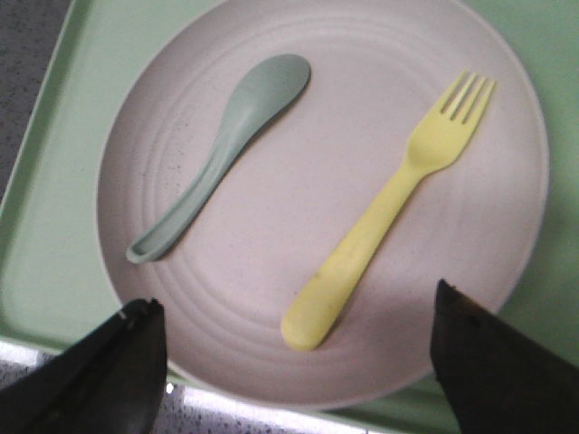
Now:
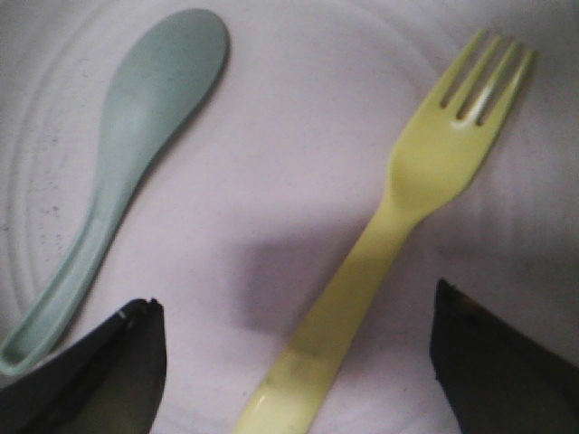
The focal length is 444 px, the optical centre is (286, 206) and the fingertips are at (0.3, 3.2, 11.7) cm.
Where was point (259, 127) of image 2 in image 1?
[324, 122]
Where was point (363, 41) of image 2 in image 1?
[394, 77]
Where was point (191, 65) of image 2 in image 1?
[286, 82]
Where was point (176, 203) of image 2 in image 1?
[264, 165]
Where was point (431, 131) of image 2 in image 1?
[434, 126]
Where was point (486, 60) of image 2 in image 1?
[467, 87]
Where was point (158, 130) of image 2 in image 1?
[260, 117]
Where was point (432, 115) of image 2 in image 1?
[435, 117]
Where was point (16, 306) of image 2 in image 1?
[141, 225]
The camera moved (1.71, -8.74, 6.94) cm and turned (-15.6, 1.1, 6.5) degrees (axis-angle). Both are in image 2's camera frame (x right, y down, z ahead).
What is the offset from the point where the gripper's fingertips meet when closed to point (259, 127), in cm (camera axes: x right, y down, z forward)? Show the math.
In image 1: (324, 122)
Lens distortion: small
With the camera's turn undone = (324, 122) rotated by (15.6, -1.1, -6.5) degrees = (301, -17)
Parallax in y = -17 - 127 = -144 px
Pixels from centre = -17 - 206 = -223 px
Depth = (focal length * move down - pixels from centre * move ahead) / parallax = (444 * (-8.74) - (-223) * 6.94) / (-144) = (-3880.56 - (-1547.62)) / (-144) = -2332.94 / (-144) = 16.2 cm
Right of the camera = (x - centre x) * depth / focal length = (259 - 286) * 16.2 / 444 = -1.0 cm
Down from the camera = (y - centre y) * depth / focal length = (127 - 206) * 16.2 / 444 = -2.9 cm
From the fingertips = (right, down, depth) - fingertips = (-1.0, -2.9, 16.2) - (0.3, 3.2, 11.7) = (-1.3, -6.1, 4.5) cm
Between the fingers? no
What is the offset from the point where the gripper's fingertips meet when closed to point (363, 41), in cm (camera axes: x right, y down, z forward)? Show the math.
In image 1: (394, 77)
Lens distortion: small
With the camera's turn undone = (394, 77) rotated by (15.6, -1.1, -6.5) degrees = (374, -81)
Parallax in y = -81 - 41 = -122 px
Pixels from centre = -81 - 206 = -287 px
Depth = (focal length * move down - pixels from centre * move ahead) / parallax = (444 * (-8.74) - (-287) * 6.94) / (-122) = (-3880.56 - (-1991.78)) / (-122) = -1888.78 / (-122) = 15.5 cm
Right of the camera = (x - centre x) * depth / focal length = (363 - 286) * 15.5 / 444 = 2.7 cm
Down from the camera = (y - centre y) * depth / focal length = (41 - 206) * 15.5 / 444 = -5.8 cm
From the fingertips = (right, down, depth) - fingertips = (2.7, -5.8, 15.5) - (0.3, 3.2, 11.7) = (2.4, -9.0, 3.8) cm
Between the fingers? no
